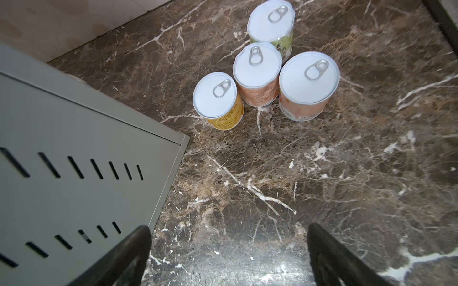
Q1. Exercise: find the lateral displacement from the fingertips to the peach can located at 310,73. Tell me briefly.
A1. 116 mm right or so.

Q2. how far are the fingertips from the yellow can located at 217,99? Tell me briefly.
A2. roughly 195 mm

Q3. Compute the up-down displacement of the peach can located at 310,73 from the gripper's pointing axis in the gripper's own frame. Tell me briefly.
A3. Should be 67 mm up.

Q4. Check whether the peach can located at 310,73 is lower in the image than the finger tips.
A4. No.

